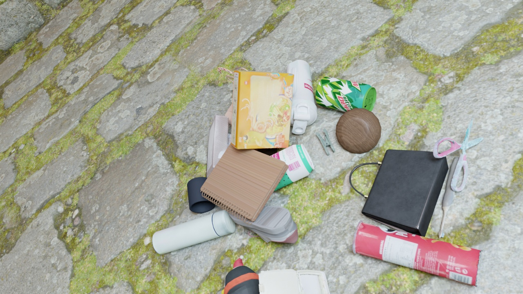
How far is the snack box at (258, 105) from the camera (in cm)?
97.7
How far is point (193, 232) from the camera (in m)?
0.981
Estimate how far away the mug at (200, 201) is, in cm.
106.2
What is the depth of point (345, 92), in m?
0.965
